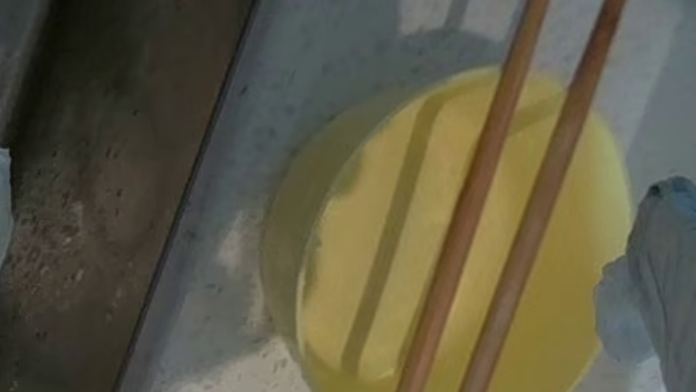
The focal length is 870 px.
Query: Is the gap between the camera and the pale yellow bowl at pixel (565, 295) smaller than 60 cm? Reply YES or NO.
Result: YES
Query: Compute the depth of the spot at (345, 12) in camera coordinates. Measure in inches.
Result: 11 in
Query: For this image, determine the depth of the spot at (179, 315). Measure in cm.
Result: 29 cm
